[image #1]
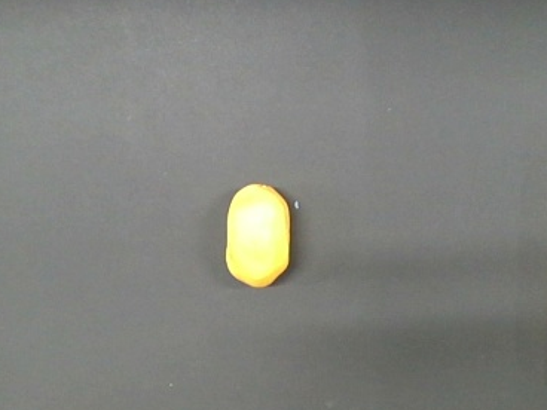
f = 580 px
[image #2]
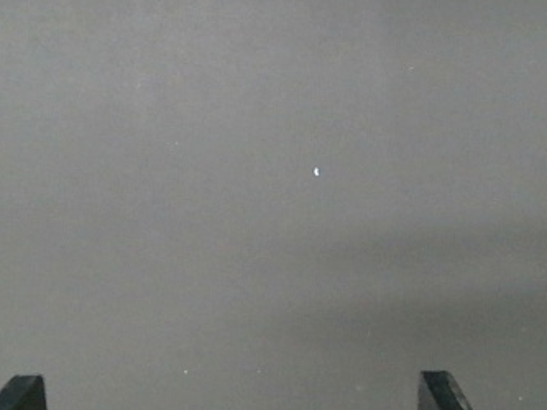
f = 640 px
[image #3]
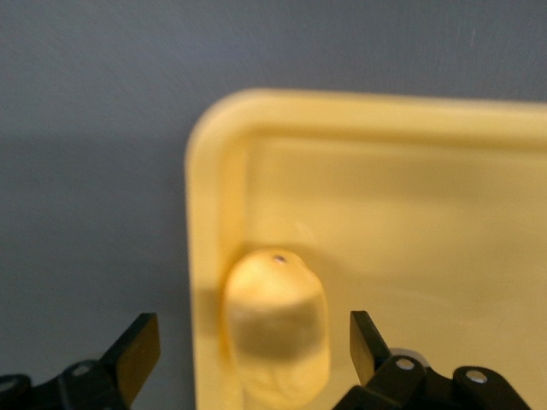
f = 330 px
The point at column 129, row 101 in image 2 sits 56 cm from the camera.
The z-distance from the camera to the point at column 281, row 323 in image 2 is 59 cm.
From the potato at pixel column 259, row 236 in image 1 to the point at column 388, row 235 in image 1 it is 13 cm.
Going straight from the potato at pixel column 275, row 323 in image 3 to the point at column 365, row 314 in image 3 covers 4 cm.
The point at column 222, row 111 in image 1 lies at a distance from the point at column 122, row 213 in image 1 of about 14 cm.
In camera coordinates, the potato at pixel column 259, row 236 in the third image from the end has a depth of 49 cm.
